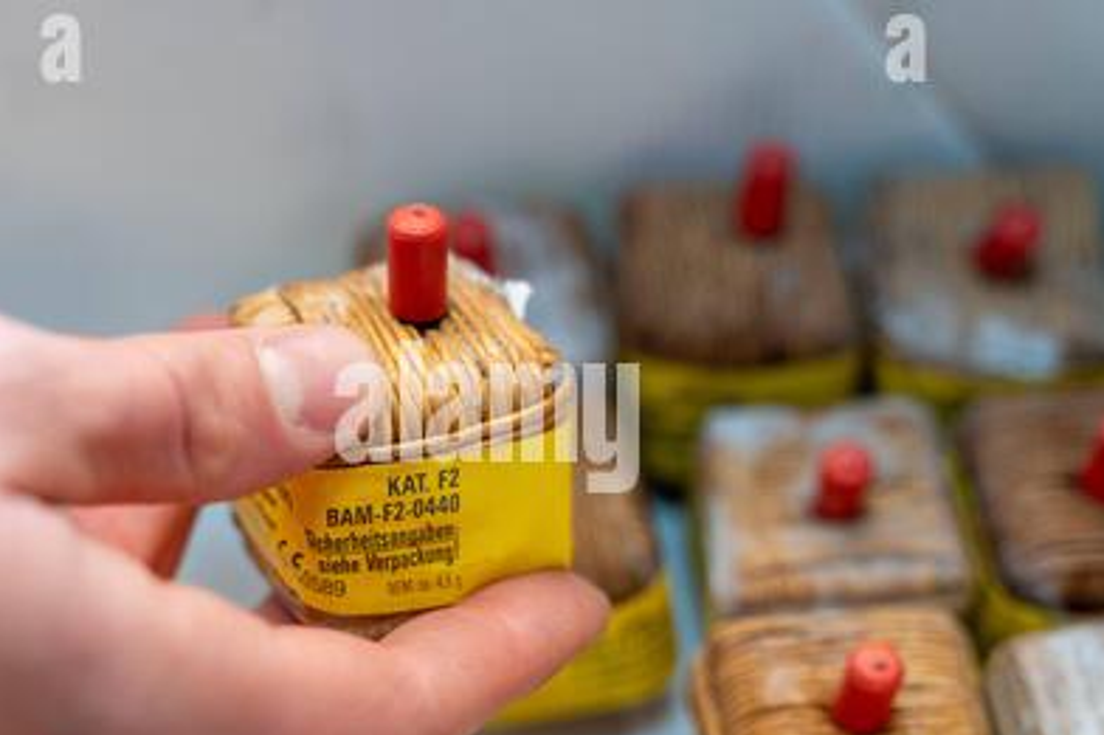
the yellow label on firecracker at (415, 528) major axis length: 5 centimeters
camera depth of the red cap at (418, 263): 37 centimeters
range the yellow label on firecracker at (415, 528) to the red cap at (418, 263): 4 centimeters
